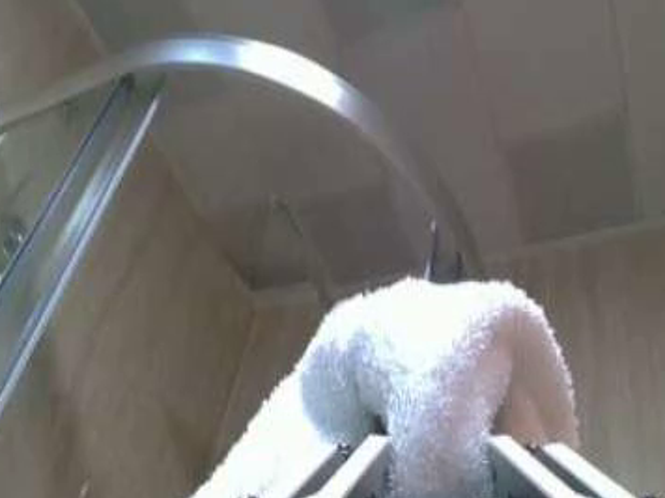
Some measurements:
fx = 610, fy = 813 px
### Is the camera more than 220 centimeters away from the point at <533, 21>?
no

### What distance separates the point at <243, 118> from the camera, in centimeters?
163.2

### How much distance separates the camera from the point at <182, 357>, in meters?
1.758

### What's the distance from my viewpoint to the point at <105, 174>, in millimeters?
1074

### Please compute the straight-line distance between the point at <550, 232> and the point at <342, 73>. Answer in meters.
0.646

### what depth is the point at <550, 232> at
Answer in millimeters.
1607

